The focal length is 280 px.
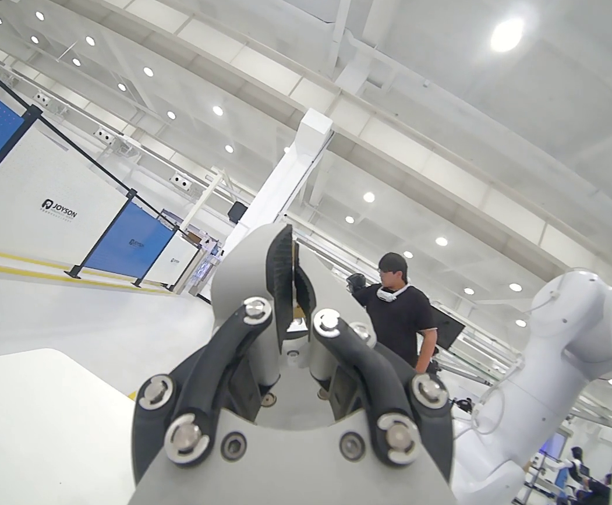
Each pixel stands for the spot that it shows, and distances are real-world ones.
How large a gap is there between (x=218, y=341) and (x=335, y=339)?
40 mm

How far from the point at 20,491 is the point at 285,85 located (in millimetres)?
6318

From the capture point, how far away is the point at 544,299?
1.656 feet

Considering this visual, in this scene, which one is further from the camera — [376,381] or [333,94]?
[333,94]

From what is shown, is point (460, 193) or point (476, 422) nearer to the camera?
point (476, 422)

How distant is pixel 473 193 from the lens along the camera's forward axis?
5188 millimetres

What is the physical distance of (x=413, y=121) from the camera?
5318mm

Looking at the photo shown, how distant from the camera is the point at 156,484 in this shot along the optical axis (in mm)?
62

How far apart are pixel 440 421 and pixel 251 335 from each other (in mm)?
65

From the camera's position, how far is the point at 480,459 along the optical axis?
1.494 feet

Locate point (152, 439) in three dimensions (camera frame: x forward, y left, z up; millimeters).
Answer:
(73, 42, -51)

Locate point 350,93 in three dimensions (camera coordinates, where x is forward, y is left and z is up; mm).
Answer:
(5223, -854, 3025)

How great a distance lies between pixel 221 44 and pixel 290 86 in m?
1.680

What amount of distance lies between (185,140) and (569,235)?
353.61 inches

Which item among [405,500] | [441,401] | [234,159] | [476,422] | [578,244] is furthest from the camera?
[234,159]

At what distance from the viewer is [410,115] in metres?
5.290

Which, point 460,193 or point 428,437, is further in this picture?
point 460,193

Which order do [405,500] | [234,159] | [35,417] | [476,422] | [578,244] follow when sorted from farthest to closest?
1. [234,159]
2. [578,244]
3. [476,422]
4. [35,417]
5. [405,500]

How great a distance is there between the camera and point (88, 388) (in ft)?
1.583

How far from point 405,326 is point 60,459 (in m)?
1.755

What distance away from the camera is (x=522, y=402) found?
45.9cm

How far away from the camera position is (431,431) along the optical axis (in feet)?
0.255

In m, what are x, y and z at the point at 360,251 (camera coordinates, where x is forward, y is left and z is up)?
(7.517, -1.451, 0.016)
